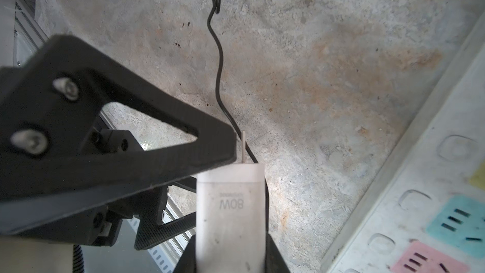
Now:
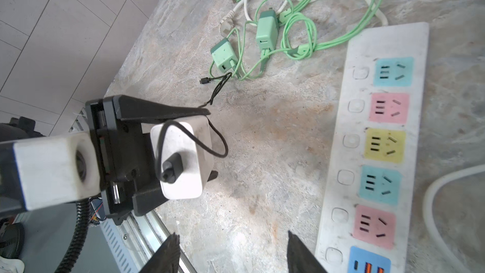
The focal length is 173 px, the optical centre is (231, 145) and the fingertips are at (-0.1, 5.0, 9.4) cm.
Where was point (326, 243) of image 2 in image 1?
[349, 265]
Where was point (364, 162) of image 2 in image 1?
[462, 189]
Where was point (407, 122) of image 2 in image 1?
out of view
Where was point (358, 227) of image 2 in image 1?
[402, 263]
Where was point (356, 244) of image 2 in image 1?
out of view
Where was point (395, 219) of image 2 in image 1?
[467, 272]
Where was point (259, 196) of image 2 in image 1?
[270, 179]
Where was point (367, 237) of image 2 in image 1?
out of view
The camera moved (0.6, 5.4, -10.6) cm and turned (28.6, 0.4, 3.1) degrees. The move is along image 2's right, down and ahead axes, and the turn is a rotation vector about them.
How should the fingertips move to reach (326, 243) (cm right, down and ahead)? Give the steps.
In image 1: (349, 265)
Lens distortion: small
Without the rotation = (349, 265) rotated by (-28.6, -0.4, -3.1) degrees = (455, 470)
Parallax in y = 470 - 243 = 227 px
Pixels from centre = 470 - 145 = 325 px
Depth = (focal length * move down - pixels from centre * move ahead) / parallax = (173 * 5.4 - 325 * (-10.6)) / 227 = (934.2 - (-3445)) / 227 = 4379.2 / 227 = 19.3 cm
Right of the camera ~ 10.6 cm
Down from the camera ~ 10.1 cm
Offset = (right, down, depth) - fingertips = (10.6, 10.1, 19.3) - (-0.1, 5.0, 9.4) = (10.7, 5.1, 9.9) cm
Would the fingertips close on that exact spot? no
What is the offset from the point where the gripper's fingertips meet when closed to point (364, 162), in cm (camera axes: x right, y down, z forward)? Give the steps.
In image 1: (462, 189)
Lens distortion: small
Without the rotation = (462, 189) rotated by (-28.6, -0.4, -3.1) degrees = (530, 285)
Parallax in x = 530 - 364 = 166 px
Pixels from centre = 530 - 231 = 299 px
Depth = (focal length * move right - pixels from centre * move ahead) / parallax = (173 * 0.6 - 299 * (-10.6)) / 166 = (103.8 - (-3169.4)) / 166 = 3273.2 / 166 = 19.7 cm
Right of the camera ~ 15.1 cm
Down from the camera ~ 1.7 cm
Offset = (right, down, depth) - fingertips = (15.1, 1.7, 19.7) - (-0.1, 5.0, 9.4) = (15.2, -3.3, 10.3) cm
Would the fingertips close on that exact spot? no
